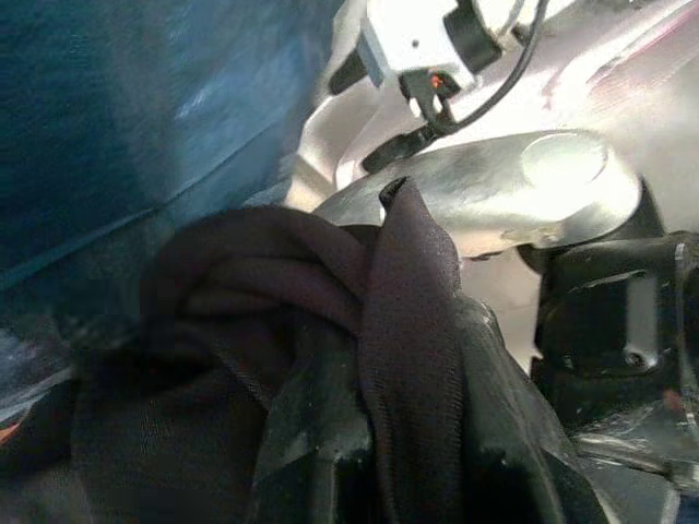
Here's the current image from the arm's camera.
Question: Could you estimate how far the bunched dark garment at x=286, y=282 is from the camera (mm)? Just the number.
Answer: 82

Question: Distance between the bunched dark garment at x=286, y=282 and the spot at x=374, y=311 please
Answer in mm. Just the number.
Answer: 22

Question: What distance is there between the spot at x=458, y=203 and the spot at x=554, y=262 (mm)? Just the number.
Answer: 75

Question: Estimate the distance that separates the spot at x=144, y=81 and the spot at x=49, y=281. Answer in mm. Just the number.
Answer: 149

Question: Tell me the distance from the viewpoint to the spot at x=488, y=188. Answer in mm. Just the number.
Answer: 298

Question: From this vantage point, how far off is the spot at x=299, y=227 (mm)? Just the number.
Answer: 86

